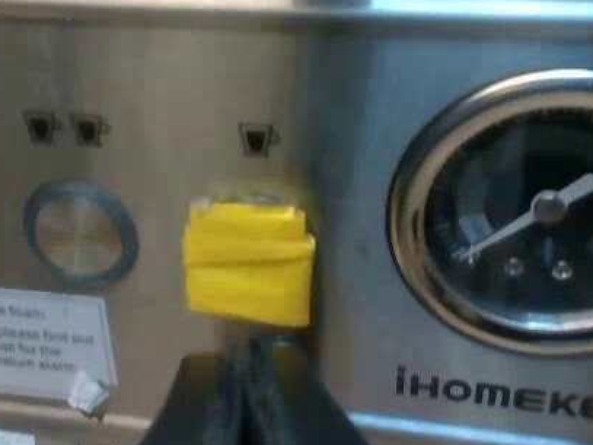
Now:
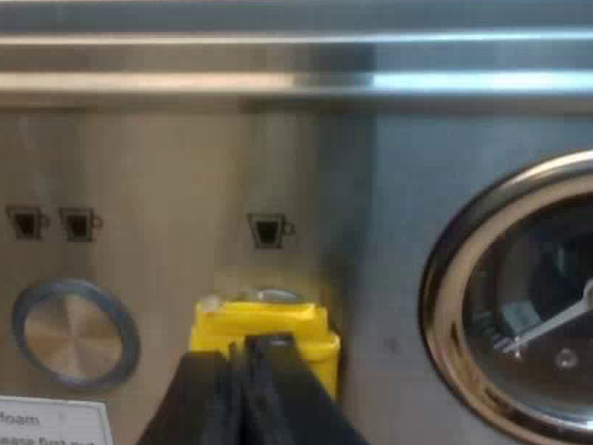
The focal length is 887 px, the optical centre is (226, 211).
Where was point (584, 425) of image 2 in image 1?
[528, 325]
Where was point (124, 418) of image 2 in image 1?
[122, 312]
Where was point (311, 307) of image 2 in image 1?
[291, 209]
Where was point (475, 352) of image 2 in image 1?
[434, 258]
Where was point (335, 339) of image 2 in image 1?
[312, 240]
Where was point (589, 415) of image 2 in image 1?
[532, 317]
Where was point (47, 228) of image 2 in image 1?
[59, 132]
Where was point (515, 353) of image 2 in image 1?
[469, 260]
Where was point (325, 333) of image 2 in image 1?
[303, 234]
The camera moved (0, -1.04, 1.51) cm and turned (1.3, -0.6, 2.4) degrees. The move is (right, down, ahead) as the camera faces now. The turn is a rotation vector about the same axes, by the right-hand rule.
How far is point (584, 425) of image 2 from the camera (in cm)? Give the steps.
Same point in image 1: (528, 325)
Lens distortion: small
Without the rotation = (528, 325) rotated by (-1.3, 0.6, -2.4) degrees = (544, 333)
Parallax in y = 333 - 425 = -92 px
Pixels from centre = 333 - 211 = 122 px
Depth = (focal length × move down - pixels from centre × move ahead) / parallax = (887 × (-1.04) - 122 × 1.51) / (-92) = (-922.48 - 184.22) / (-92) = -1106.7 / (-92) = 12.0 cm
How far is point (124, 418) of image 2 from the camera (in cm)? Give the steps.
Same point in image 1: (122, 312)
Lens distortion: small
Without the rotation = (122, 312) rotated by (-1.3, 0.6, -2.4) degrees = (136, 336)
Parallax in y = 336 - 418 = -82 px
Pixels from centre = 336 - 211 = 125 px
Depth = (focal length × move down - pixels from centre × move ahead) / parallax = (887 × (-1.04) - 125 × 1.51) / (-82) = (-922.48 - 188.75) / (-82) = -1111.23 / (-82) = 13.6 cm
